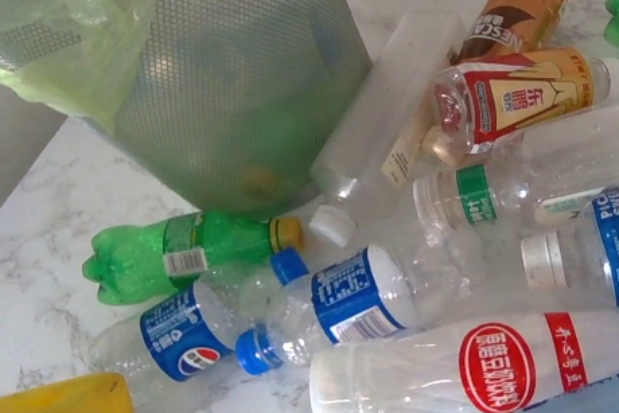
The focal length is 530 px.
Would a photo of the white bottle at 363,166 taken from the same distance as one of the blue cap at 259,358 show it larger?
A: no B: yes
B

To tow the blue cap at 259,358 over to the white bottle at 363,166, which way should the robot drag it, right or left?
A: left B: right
B

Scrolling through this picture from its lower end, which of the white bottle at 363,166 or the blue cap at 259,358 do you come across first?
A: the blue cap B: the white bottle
A

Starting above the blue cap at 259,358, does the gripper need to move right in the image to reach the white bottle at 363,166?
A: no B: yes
B

